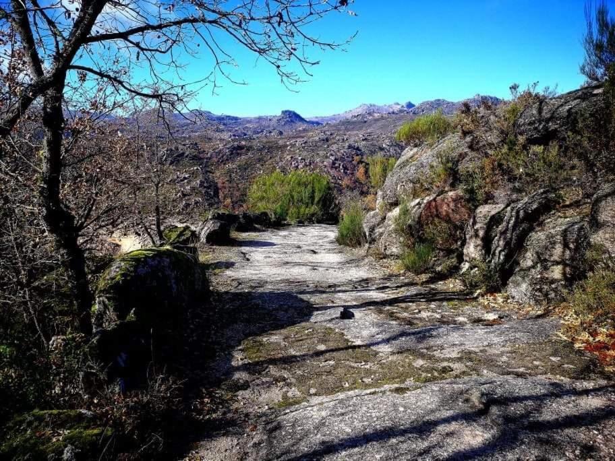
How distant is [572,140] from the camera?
609cm

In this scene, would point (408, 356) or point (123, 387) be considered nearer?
point (123, 387)

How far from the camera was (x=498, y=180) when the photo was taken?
22.6 feet

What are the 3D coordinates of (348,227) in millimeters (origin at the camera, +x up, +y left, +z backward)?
(96, -1290, -11328)

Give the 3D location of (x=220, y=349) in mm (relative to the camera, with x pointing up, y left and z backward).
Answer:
(-1436, 1045, -4320)

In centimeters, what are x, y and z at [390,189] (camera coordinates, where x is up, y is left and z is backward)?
(120, -244, -1058)

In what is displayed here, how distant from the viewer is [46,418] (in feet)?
7.55

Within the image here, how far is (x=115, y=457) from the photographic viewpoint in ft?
7.35

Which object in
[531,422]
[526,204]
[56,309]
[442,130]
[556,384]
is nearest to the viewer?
[531,422]

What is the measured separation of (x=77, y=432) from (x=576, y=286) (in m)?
5.04

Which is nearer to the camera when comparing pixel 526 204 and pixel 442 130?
pixel 526 204

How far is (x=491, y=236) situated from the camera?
600cm

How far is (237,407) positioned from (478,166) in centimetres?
671

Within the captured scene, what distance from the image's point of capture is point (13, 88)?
9.04 feet

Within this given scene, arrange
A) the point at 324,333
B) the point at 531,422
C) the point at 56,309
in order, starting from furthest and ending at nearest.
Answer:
the point at 324,333 → the point at 56,309 → the point at 531,422

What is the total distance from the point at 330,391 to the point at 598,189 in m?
4.46

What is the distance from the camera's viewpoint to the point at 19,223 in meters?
3.47

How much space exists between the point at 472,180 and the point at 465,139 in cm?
231

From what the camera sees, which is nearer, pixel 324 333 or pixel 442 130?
pixel 324 333

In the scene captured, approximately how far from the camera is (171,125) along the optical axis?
4465mm

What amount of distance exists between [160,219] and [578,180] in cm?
910

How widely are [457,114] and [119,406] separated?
36.2ft

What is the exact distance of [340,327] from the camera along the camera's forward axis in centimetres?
475
